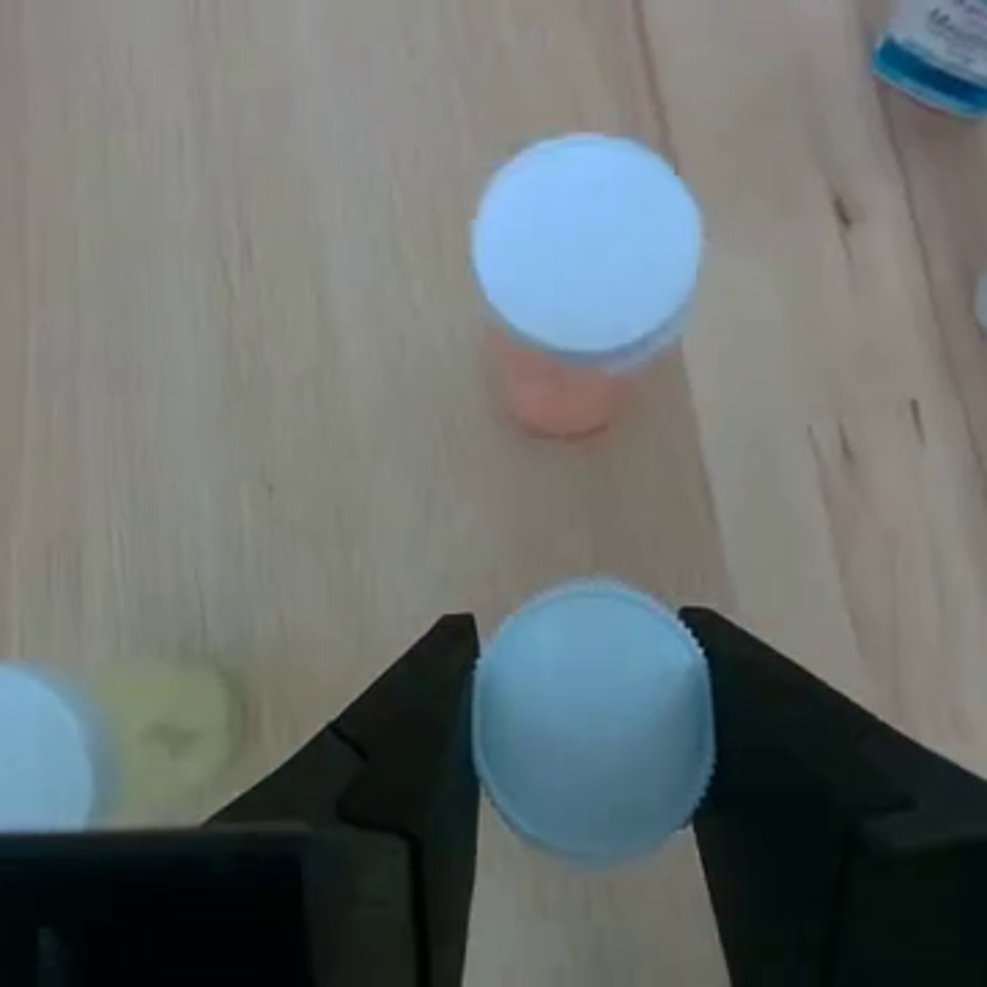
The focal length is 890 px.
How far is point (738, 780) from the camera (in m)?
0.077
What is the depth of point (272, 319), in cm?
16.3
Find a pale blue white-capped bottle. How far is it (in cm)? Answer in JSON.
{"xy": [960, 50], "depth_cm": 28.8}
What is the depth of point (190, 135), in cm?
16.8
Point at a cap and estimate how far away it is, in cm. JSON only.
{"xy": [590, 220], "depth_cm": 10.0}
